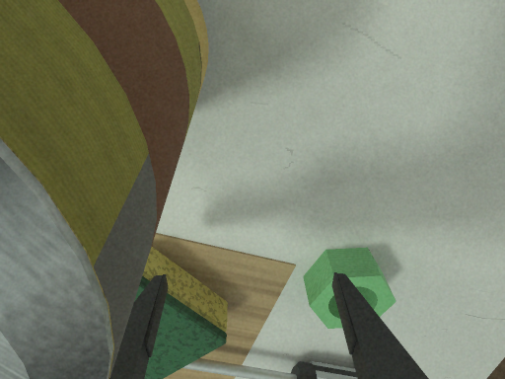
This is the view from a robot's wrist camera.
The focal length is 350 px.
1. How far would my fingertips travel in a straight line to get to the nut @ [359, 275] (centimetres)? Digits only.
6
2. How far is the point at [315, 163] laterally from where the fingertips are (centimetres)?
3 to the right
3. Tell me the distance from the camera to the screwdriver @ [254, 373]. [centimetres] Digits only.
22
4. The point at [236, 370] — how far ahead of the fingertips along the approach axis (centimetres)? Digits only.
2
5. The point at [315, 163] is how far from the camera (centimetres)? Digits only.
15
6. Let me know if the can @ [86, 169] or the point at [302, 266] is nearer to the fingertips.
point at [302, 266]
